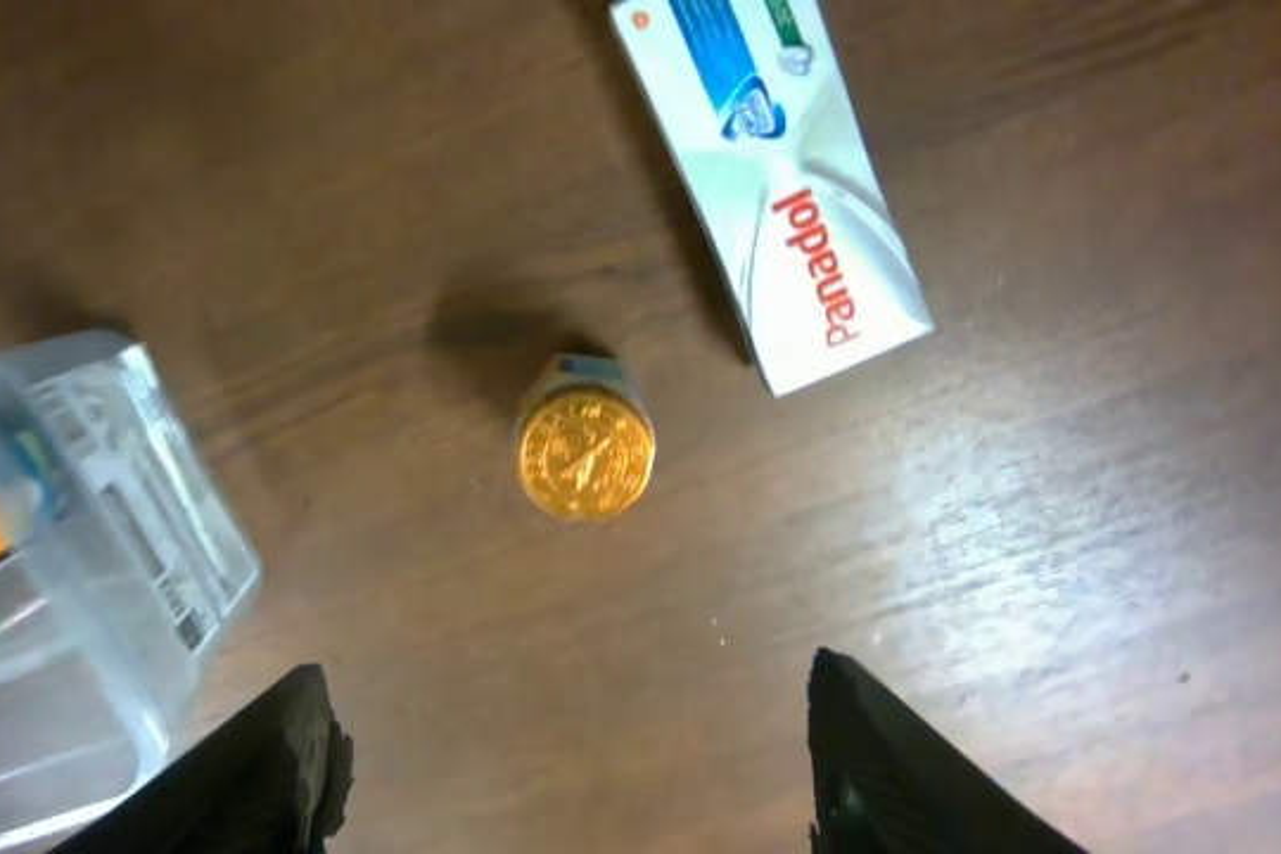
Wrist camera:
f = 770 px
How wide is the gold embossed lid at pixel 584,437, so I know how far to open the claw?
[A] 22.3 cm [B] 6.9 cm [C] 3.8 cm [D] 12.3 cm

[C]

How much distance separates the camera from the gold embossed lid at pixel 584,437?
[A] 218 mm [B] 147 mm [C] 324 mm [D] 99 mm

[A]

